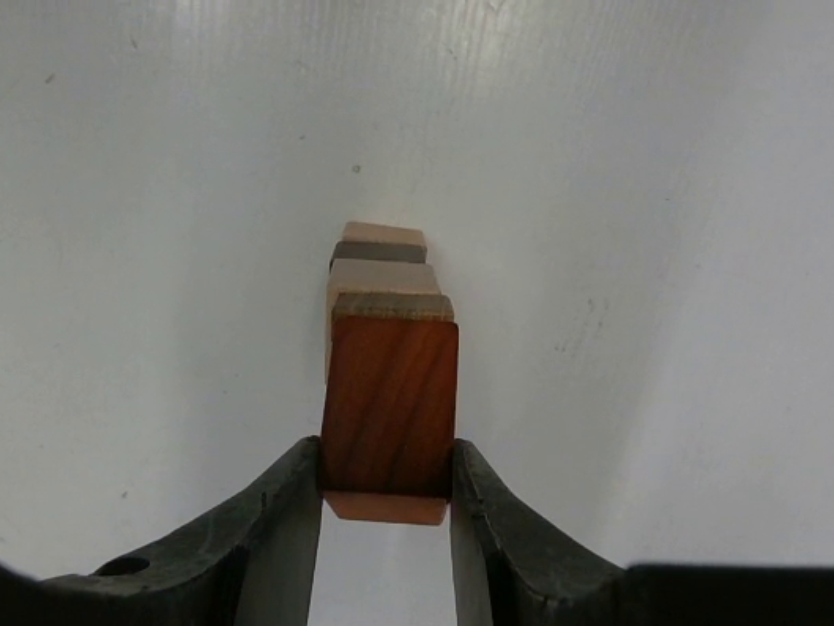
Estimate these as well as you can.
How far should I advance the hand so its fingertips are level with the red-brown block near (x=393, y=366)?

~12 millimeters.

